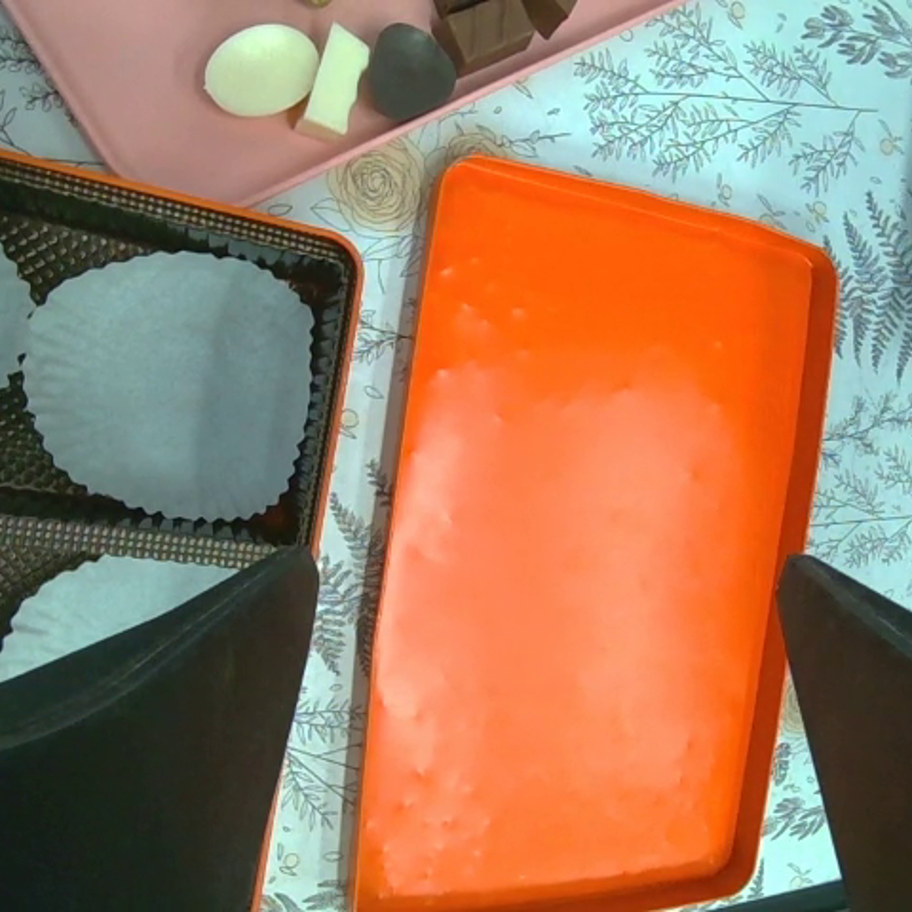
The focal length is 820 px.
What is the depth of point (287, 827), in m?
0.33
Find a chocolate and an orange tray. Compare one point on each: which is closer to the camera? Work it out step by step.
Chocolate: pixel (409, 67), depth ≈ 29.6 cm
Orange tray: pixel (622, 360), depth ≈ 36.8 cm
Compare the depths: 29.6 < 36.8
Closer: chocolate
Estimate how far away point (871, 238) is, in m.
0.42
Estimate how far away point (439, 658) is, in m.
0.34
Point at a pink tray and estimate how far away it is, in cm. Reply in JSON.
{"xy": [124, 48], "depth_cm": 27.5}
